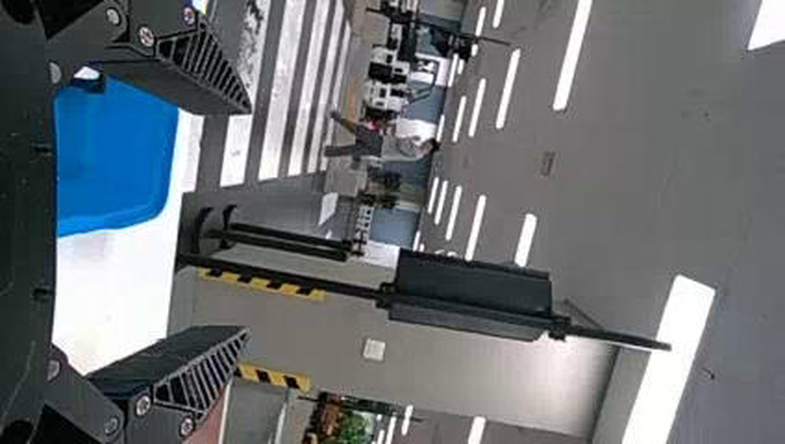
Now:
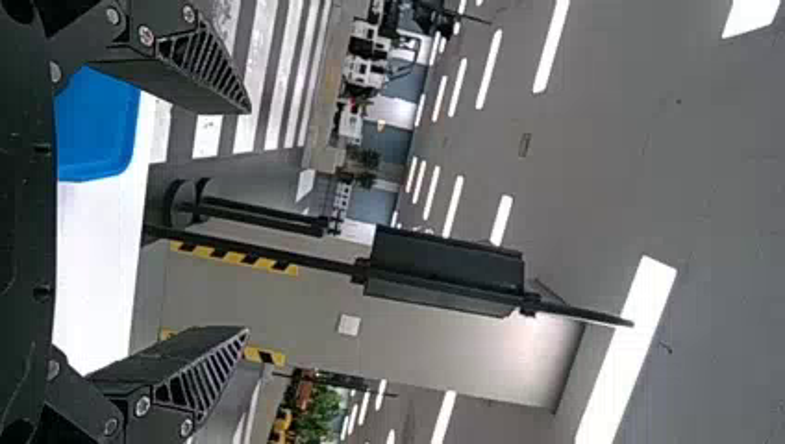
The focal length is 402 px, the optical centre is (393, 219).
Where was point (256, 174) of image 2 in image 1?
[281, 200]
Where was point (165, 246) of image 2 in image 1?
[193, 273]
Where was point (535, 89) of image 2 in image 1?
[556, 107]
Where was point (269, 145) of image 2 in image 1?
[293, 170]
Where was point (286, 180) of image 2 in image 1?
[309, 204]
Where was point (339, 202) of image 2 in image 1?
[362, 224]
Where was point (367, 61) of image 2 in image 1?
[387, 86]
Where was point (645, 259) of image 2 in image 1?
[680, 280]
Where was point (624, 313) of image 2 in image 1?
[660, 335]
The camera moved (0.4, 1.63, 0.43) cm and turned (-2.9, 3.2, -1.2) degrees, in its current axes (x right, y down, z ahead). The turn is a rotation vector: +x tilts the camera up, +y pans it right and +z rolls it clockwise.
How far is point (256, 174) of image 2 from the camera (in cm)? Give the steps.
Match in image 1: (281, 200)
Lens distortion: small
With the camera's turn undone = (281, 200) rotated by (2.9, -3.2, 1.2) degrees = (257, 176)
Parallax in y = 176 - 174 = 2 px, too small to triangulate
Depth: about 362.7 cm
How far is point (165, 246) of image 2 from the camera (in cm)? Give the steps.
Match in image 1: (193, 273)
Lens distortion: small
With the camera's turn undone = (193, 273) rotated by (2.9, -3.2, 1.2) degrees = (164, 249)
Parallax in y = 249 - 246 = 3 px, too small to triangulate
Depth: about 220.6 cm
